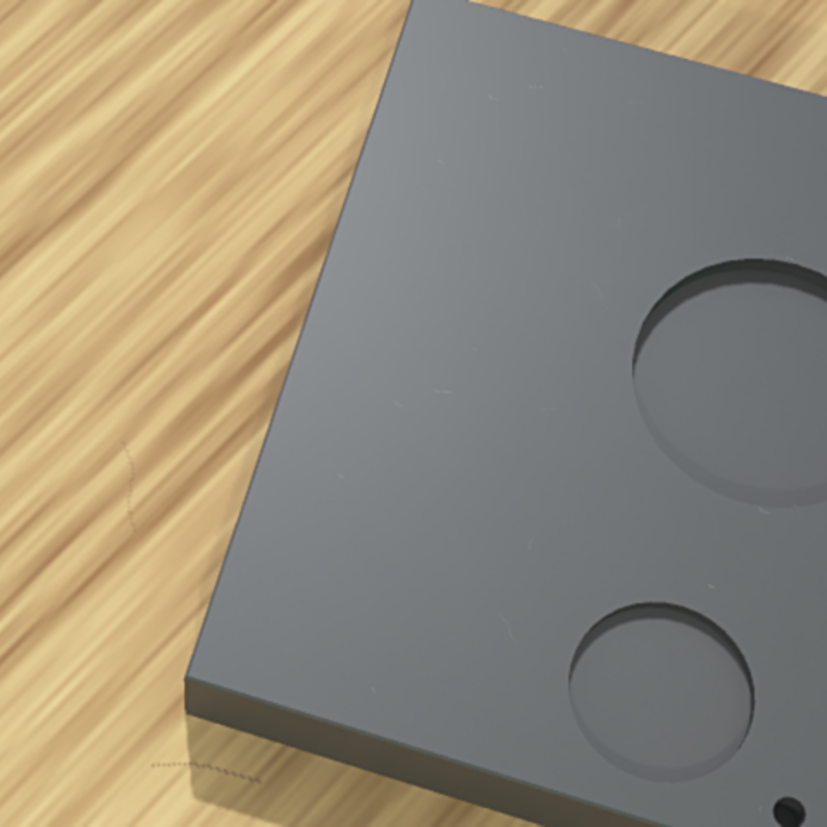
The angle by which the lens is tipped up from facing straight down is 24 degrees.
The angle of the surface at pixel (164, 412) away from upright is 90 degrees.
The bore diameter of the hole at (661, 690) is 1.2 inches.
